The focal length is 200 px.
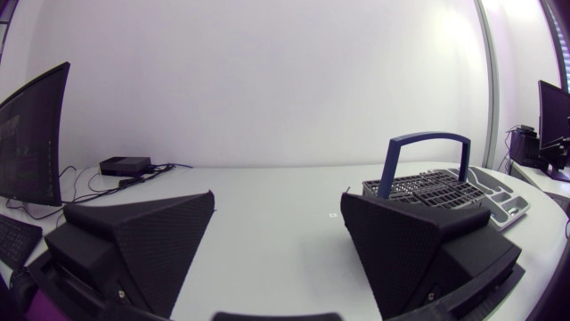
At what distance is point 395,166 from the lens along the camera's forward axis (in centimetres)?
23.8

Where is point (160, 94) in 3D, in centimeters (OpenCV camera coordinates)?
(-48.6, -21.1, 73.0)

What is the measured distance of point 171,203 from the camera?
0.067 metres

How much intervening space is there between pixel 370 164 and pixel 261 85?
1.883 ft

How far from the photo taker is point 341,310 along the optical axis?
18.8 cm

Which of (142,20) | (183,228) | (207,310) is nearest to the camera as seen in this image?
(183,228)

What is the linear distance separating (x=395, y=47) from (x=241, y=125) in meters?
0.761

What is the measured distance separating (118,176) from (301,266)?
30.85 inches

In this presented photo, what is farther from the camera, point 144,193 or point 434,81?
point 434,81

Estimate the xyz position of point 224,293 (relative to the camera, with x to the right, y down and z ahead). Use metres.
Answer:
(-0.073, 0.210, 0.223)

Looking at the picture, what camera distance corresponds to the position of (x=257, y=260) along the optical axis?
0.300 metres

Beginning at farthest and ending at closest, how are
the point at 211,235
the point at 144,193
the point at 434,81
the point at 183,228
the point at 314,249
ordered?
the point at 434,81
the point at 144,193
the point at 211,235
the point at 314,249
the point at 183,228

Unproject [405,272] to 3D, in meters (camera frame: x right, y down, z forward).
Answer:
(0.044, 0.043, 0.048)

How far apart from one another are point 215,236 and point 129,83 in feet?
2.601

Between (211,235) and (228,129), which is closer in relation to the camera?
(211,235)

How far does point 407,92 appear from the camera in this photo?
29.97 inches

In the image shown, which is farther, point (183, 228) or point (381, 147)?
point (381, 147)

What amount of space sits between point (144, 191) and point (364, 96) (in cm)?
89.2

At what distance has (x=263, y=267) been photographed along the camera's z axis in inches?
11.20

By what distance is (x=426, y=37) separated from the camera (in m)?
0.697

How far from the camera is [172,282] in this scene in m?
0.057

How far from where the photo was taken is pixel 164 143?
777mm

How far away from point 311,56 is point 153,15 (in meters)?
0.730
